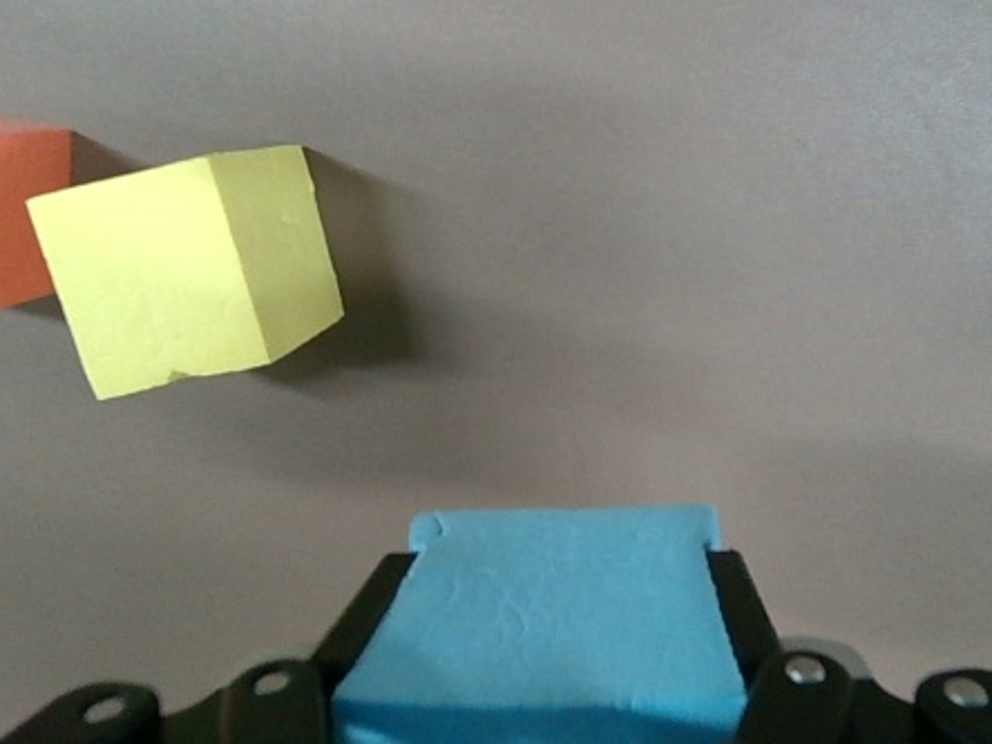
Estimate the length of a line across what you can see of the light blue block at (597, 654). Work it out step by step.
Real size ≈ 5.2 cm
Edges: (363, 654), (731, 654)
Size in the image = 731 − 363 = 368 px
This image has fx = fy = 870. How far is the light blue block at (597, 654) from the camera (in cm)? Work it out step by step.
Distance = focal length × real size ÷ size in the image = 870 × 5.2 ÷ 368 = 12.3 cm
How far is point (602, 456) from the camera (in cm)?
30.8
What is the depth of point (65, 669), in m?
0.346
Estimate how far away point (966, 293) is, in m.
0.285
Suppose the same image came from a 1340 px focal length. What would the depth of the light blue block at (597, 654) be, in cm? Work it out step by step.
Distance = focal length × real size ÷ size in the image = 1340 × 5.2 ÷ 368 = 18.9 cm
